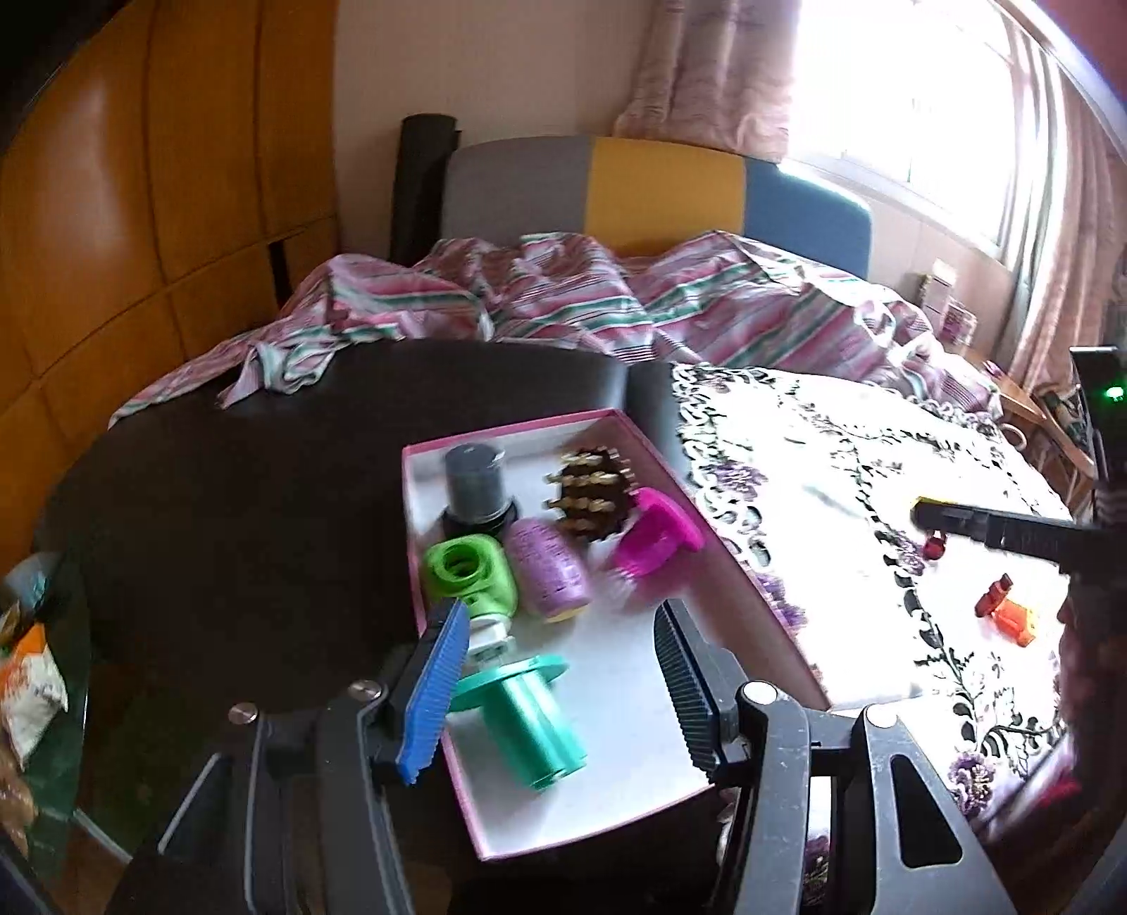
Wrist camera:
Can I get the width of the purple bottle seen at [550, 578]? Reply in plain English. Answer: Looks like 4.4 centimeters.
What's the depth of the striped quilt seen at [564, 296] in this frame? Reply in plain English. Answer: Somewhere near 69.8 centimeters.
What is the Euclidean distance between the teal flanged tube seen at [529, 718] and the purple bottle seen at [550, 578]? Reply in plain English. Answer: My estimate is 9.1 centimeters.
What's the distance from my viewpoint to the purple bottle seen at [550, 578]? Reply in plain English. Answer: About 24.9 centimeters.
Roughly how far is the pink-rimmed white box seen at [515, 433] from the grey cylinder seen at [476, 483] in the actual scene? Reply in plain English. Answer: Best guess: 10.4 centimeters.
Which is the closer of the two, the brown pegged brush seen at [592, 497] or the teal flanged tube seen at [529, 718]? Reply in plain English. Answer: Pretty sure it's the teal flanged tube.
